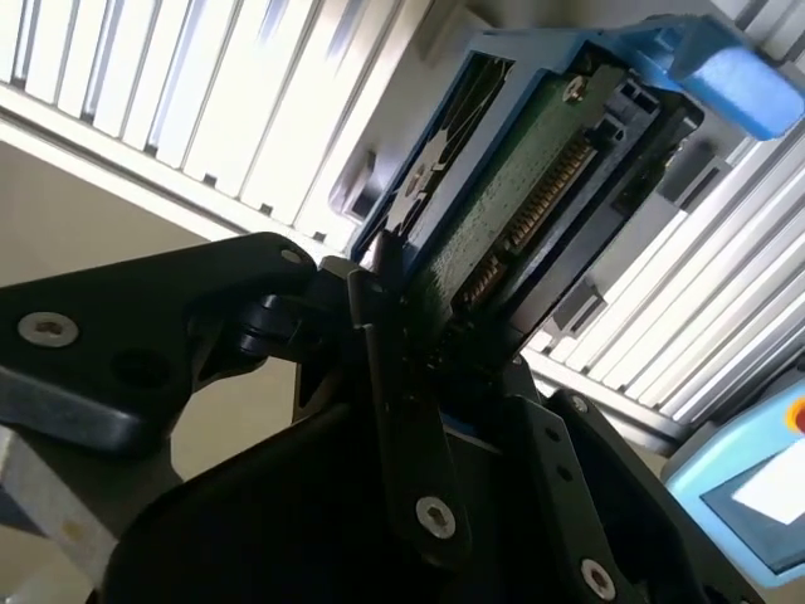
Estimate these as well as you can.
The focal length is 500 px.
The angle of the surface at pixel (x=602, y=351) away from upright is 90°.
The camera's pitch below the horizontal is 61°.
